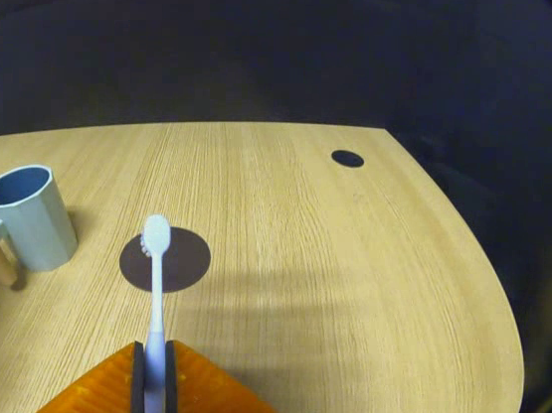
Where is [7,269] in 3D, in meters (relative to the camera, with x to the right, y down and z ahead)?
(-0.211, 0.061, 0.187)

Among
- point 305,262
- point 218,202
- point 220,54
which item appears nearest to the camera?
point 305,262

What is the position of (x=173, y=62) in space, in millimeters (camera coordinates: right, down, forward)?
(-153, -283, 478)

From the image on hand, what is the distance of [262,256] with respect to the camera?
0.296 m

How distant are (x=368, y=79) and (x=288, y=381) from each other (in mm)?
524

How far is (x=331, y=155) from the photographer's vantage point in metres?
0.488

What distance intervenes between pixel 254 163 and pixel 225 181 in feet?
0.213

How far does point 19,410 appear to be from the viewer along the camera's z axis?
0.122m

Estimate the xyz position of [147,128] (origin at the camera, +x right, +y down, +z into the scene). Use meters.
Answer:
(-0.221, -0.162, 0.526)

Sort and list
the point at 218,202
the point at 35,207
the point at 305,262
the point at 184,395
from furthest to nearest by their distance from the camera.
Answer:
the point at 218,202 → the point at 305,262 → the point at 35,207 → the point at 184,395

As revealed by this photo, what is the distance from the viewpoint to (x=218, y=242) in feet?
0.994

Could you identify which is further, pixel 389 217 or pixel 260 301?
pixel 389 217

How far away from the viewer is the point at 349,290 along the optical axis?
0.902 ft

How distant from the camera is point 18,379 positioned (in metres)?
0.142

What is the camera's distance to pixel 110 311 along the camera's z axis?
8.52 inches

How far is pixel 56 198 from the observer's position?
0.743 feet

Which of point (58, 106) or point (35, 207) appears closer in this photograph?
point (35, 207)

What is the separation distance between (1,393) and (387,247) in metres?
0.379

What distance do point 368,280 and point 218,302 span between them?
142mm

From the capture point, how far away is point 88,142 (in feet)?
1.529

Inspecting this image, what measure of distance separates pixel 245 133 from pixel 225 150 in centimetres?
8.0

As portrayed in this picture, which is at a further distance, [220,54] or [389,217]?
[220,54]

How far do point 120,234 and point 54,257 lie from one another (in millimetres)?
75
